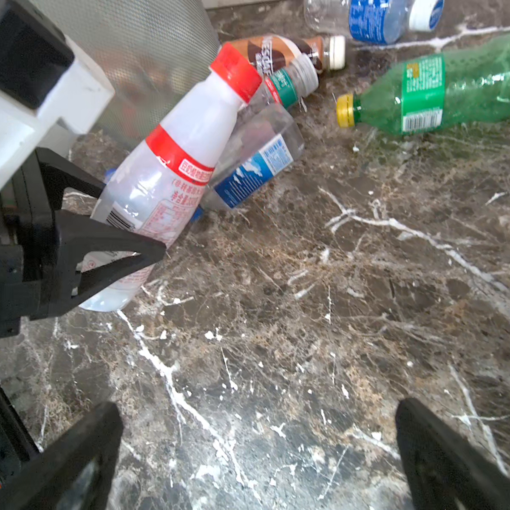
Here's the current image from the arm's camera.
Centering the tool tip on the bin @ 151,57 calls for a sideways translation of 12 centimeters to the left.
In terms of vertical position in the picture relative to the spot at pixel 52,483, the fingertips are further up.
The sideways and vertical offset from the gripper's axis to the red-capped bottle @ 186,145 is 4 centimeters to the left and 6 centimeters up.
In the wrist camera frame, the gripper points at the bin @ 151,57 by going up.
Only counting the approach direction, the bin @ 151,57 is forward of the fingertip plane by 32 centimeters.
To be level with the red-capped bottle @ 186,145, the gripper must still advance 13 centimeters.
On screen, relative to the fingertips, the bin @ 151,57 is higher.
